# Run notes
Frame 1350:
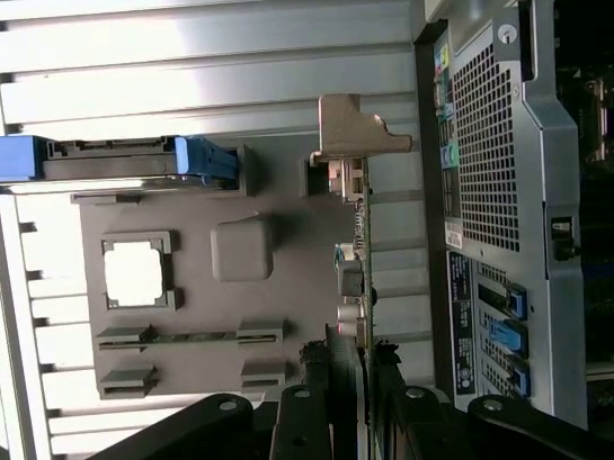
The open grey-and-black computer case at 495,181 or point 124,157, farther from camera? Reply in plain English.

the open grey-and-black computer case at 495,181

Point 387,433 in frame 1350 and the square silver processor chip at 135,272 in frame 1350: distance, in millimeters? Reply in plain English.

The distance is about 282 millimeters.

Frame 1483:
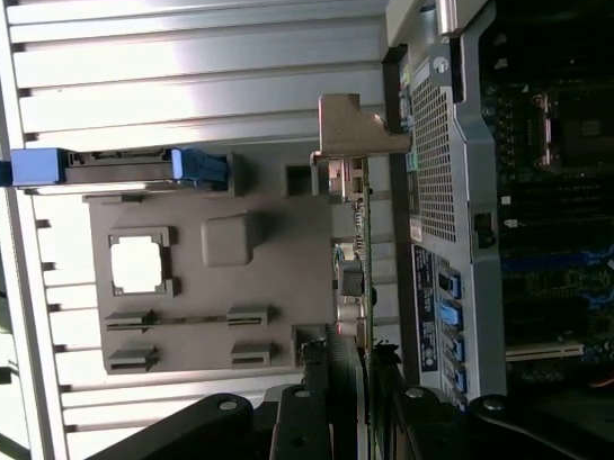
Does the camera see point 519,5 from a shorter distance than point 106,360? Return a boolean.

true

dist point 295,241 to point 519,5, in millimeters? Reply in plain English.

Straight line: 270 millimeters.

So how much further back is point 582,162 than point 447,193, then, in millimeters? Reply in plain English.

104 millimeters farther.

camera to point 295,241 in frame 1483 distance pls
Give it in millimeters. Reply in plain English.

Around 411 millimeters.

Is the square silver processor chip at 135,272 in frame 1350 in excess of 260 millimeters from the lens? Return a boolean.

true

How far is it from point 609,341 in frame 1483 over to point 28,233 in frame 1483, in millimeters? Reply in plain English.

Roughly 551 millimeters in a straight line.

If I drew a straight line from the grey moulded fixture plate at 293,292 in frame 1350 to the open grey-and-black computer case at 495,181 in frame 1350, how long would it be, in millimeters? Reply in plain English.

Around 185 millimeters.

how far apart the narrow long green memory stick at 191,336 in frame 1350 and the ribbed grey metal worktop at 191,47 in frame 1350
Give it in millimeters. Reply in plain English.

I'd say 232 millimeters.

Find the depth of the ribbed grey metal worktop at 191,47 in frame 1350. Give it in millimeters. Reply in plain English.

356 millimeters or so.

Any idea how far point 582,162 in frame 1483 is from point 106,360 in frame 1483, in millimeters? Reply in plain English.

469 millimeters

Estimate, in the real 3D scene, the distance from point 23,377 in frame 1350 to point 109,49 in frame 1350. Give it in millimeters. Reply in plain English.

Roughly 284 millimeters in a straight line.

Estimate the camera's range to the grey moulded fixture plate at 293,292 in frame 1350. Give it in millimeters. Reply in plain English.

The grey moulded fixture plate at 293,292 in frame 1350 sits about 364 millimeters away.

